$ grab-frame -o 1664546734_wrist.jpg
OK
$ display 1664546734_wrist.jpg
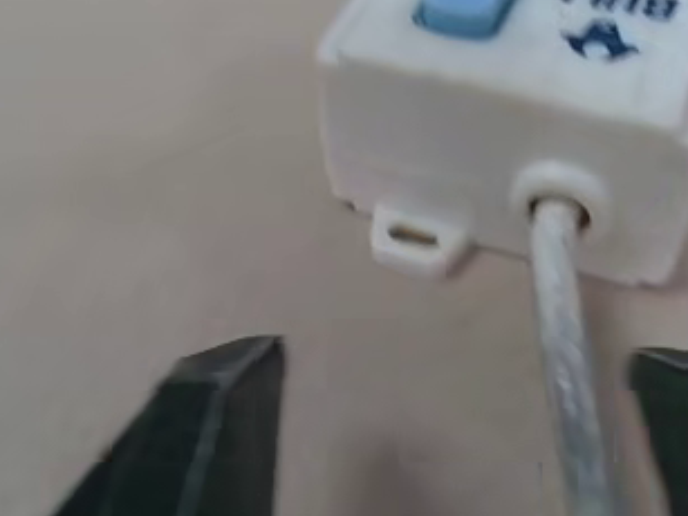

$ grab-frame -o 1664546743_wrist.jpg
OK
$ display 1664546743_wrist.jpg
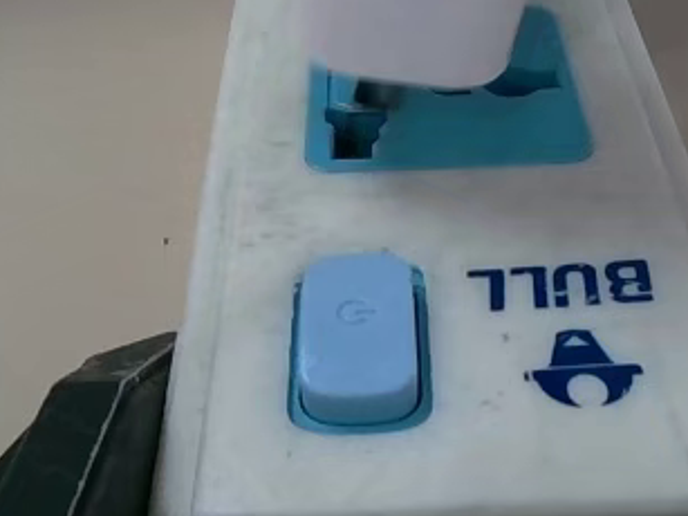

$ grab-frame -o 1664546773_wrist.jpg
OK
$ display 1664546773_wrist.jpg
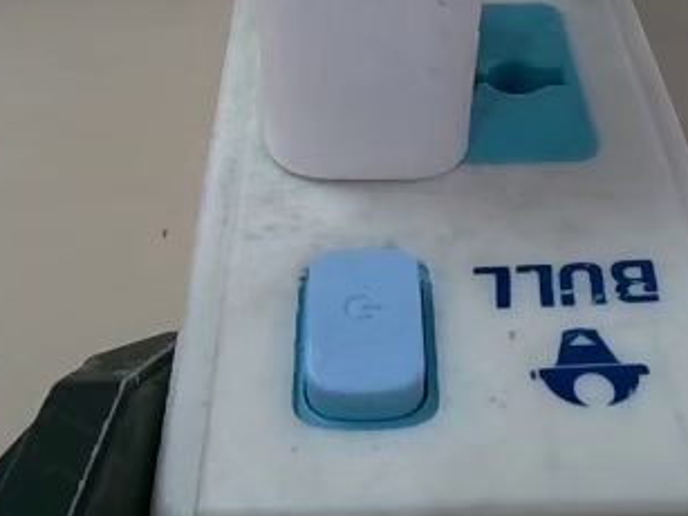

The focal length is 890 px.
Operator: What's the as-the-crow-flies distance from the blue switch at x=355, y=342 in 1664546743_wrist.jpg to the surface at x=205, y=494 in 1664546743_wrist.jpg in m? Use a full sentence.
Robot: The segment joining the blue switch at x=355, y=342 in 1664546743_wrist.jpg and the surface at x=205, y=494 in 1664546743_wrist.jpg has a length of 0.018 meters.
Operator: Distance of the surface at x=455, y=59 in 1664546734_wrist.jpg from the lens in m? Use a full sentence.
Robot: The surface at x=455, y=59 in 1664546734_wrist.jpg appears at a camera distance of 0.126 meters.
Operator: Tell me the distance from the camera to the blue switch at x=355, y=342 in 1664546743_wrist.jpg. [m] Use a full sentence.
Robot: The depth of the blue switch at x=355, y=342 in 1664546743_wrist.jpg is 0.077 meters.
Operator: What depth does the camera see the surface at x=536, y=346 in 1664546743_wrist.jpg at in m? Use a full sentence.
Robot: From the lens, the surface at x=536, y=346 in 1664546743_wrist.jpg is about 0.079 meters away.
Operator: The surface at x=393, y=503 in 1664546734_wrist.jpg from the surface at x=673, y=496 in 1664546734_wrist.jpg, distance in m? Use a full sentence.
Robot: A string stretched from the surface at x=393, y=503 in 1664546734_wrist.jpg to the surface at x=673, y=496 in 1664546734_wrist.jpg would measure 0.041 meters.
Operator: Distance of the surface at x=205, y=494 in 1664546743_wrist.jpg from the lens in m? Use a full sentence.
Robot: The depth of the surface at x=205, y=494 in 1664546743_wrist.jpg is 0.071 meters.
